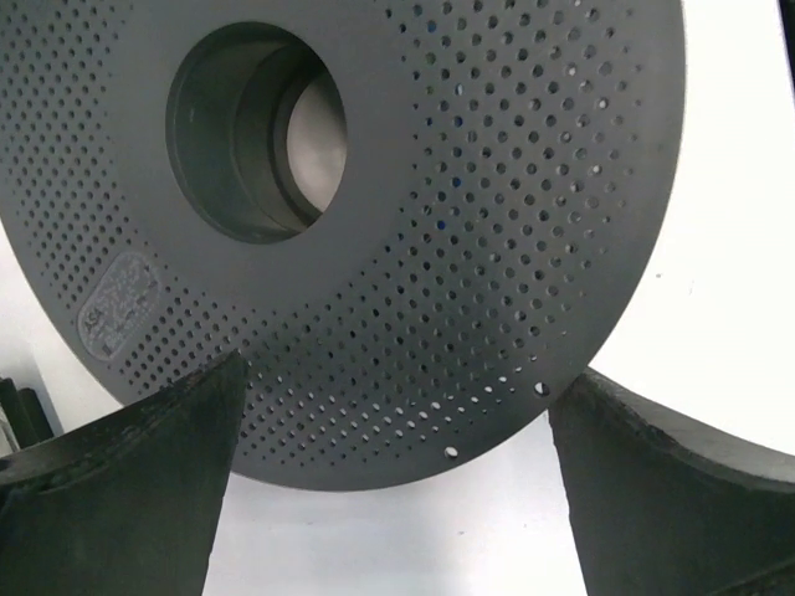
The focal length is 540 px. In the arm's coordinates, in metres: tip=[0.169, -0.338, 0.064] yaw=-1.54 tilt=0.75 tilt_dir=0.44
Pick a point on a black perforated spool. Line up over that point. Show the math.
Black perforated spool: pixel (414, 319)
Spot straight below the gripper: (394, 363)
Error right in the image ≈ 0.011 m
Error up in the image ≈ 0.017 m
Image right, in the arm's axes = (cos(yaw), sin(yaw)) = (cos(-1.54), sin(-1.54)) = (0.031, -1.000)
Image up, in the arm's axes = (-sin(yaw), cos(yaw)) = (1.000, 0.031)
Move = error right · image right + error up · image up = 0.011 · (0.031, -1.000) + 0.017 · (1.000, 0.031) = (0.017, -0.010) m
New position = tip + move = (0.169, -0.338) + (0.017, -0.010) = (0.186, -0.348) m
Distance to move = √(0.017² + (-0.010)²) = 0.01972 m
Lined up before moving (within 0.02 m)? 0.01972 < 0.02, so yes
